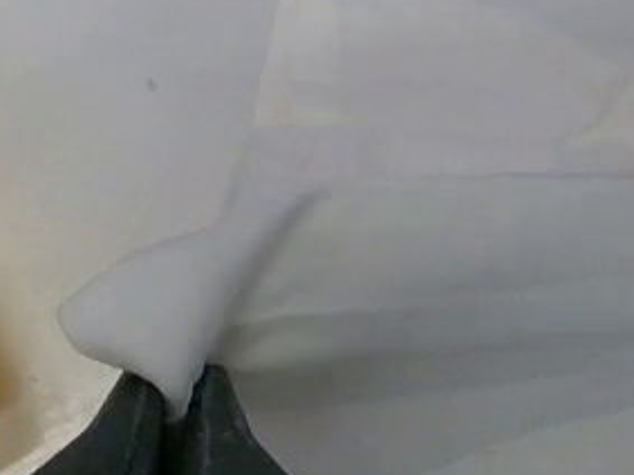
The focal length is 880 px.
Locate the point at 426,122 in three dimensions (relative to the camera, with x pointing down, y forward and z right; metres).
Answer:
(-0.055, 0.433, 0.052)

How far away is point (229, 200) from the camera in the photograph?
41.9 cm

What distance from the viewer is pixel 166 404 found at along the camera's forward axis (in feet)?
0.392

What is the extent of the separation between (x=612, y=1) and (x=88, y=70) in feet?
0.865

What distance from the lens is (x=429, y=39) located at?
17.40 inches

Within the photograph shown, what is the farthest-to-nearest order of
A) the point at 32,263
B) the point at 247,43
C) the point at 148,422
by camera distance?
the point at 247,43 → the point at 32,263 → the point at 148,422

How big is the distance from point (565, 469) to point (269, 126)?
21.2 centimetres

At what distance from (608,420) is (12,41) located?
340mm

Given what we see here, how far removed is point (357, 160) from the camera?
422 mm

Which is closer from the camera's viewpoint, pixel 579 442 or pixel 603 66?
pixel 579 442

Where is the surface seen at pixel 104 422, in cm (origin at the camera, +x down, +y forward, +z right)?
(2.4, 10.9, -2.7)

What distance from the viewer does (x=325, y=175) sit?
41.9 cm

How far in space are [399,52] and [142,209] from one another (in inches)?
5.79

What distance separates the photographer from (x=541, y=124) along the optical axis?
44.0 cm

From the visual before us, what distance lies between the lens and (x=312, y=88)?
1.419 feet

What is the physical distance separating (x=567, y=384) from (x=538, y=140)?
0.384 feet

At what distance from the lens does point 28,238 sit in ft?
1.340

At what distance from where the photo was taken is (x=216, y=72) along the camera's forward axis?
43.4 cm

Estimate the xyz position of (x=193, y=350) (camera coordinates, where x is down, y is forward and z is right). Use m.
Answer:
(0.018, 0.135, -0.019)

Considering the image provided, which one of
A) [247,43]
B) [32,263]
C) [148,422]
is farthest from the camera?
[247,43]

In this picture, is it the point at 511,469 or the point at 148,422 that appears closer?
the point at 148,422

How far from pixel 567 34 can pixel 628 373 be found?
16.7cm
